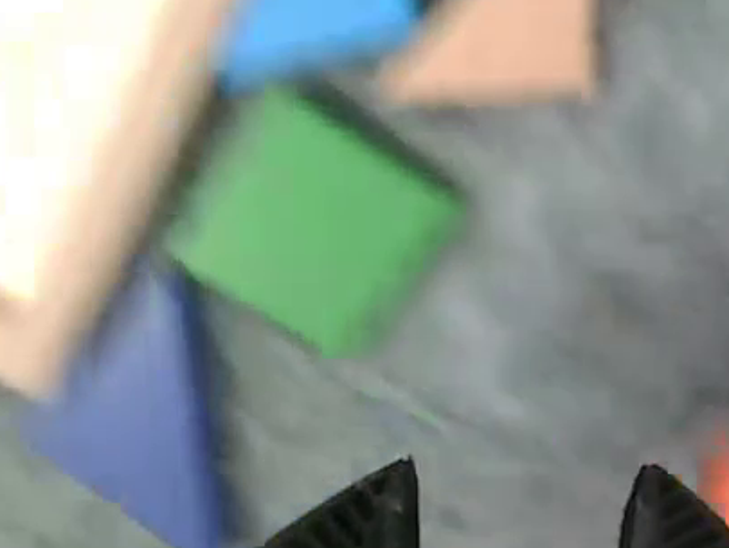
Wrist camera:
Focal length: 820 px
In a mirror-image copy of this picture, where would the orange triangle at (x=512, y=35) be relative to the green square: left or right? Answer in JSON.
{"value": "left"}
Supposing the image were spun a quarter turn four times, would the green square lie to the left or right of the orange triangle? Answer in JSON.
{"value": "left"}
